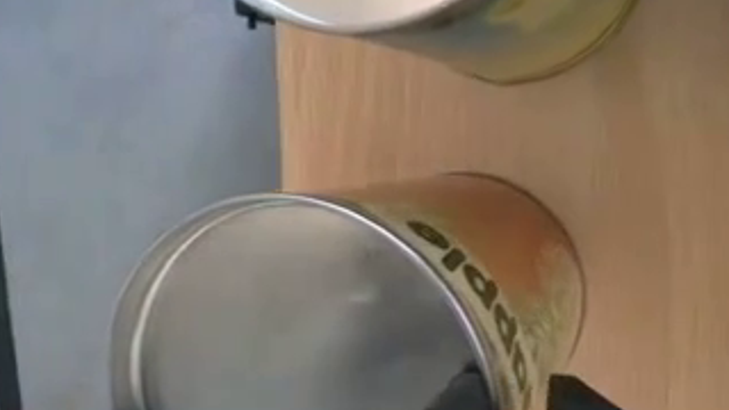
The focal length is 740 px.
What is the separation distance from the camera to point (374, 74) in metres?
0.198

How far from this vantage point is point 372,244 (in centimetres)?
10.6

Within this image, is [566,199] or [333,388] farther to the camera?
[566,199]

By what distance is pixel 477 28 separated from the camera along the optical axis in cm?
10.1

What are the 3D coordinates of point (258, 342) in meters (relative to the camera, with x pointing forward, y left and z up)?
(0.112, 0.016, -0.021)

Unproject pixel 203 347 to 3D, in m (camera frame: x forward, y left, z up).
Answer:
(0.113, 0.024, -0.022)

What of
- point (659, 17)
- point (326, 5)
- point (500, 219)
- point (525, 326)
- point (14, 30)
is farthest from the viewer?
point (14, 30)

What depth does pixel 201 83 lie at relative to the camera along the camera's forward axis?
0.971 meters

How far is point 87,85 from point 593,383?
0.971 m

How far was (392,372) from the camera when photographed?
0.357 feet

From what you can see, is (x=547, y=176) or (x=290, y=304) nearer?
(x=290, y=304)

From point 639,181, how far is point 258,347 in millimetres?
107

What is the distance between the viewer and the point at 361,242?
106 mm

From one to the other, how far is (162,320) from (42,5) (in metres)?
1.048

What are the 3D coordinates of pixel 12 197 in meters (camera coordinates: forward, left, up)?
(1.105, 0.493, 0.008)

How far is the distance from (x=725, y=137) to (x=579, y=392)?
10.2 cm

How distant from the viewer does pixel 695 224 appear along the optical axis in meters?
0.171

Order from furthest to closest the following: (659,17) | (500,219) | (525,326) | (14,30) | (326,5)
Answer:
1. (14,30)
2. (659,17)
3. (500,219)
4. (525,326)
5. (326,5)

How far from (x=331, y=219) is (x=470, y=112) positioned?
0.304ft

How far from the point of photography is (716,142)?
16.8cm

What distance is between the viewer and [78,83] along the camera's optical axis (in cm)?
104.0

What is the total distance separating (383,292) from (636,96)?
0.098 metres

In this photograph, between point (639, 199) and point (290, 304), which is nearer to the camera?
point (290, 304)
